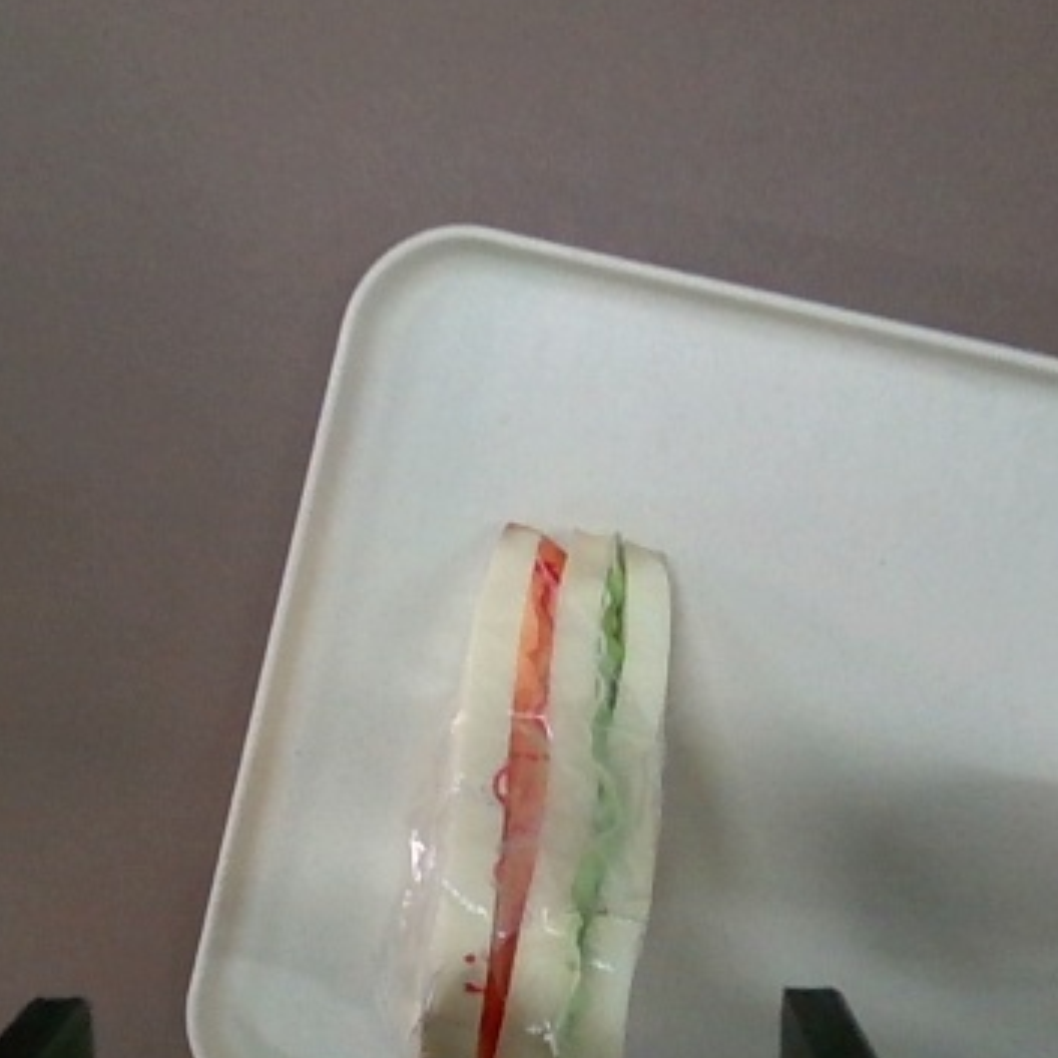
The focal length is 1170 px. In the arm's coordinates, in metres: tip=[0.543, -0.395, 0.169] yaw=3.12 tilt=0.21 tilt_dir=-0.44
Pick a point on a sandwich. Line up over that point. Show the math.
Sandwich: at (539, 834)
Going straight down, the gripper lands at: (535, 792)
Offset right in the picture ~ 0.002 m
Offset up in the picture ~ -0.007 m
Picture right, in the arm's axes = (cos(yaw), sin(yaw)) = (cos(3.12), sin(3.12)) = (-1.000, 0.022)
Picture up, in the arm's axes = (-sin(yaw), cos(yaw)) = (-0.022, -1.000)
Move = offset right * picture right + offset up * picture up = 0.002 * (-1.000, 0.022) + (-0.007) * (-0.022, -1.000) = (-0.002, 0.007) m
Goal = tip + move = (0.543, -0.395) + (-0.002, 0.007) = (0.541, -0.388) m
Distance to move = sqrt((-0.002)**2 + 0.007**2) = 0.007 m
Lined up before the move (within 0.02 m)? 0.007 < 0.02, so yes
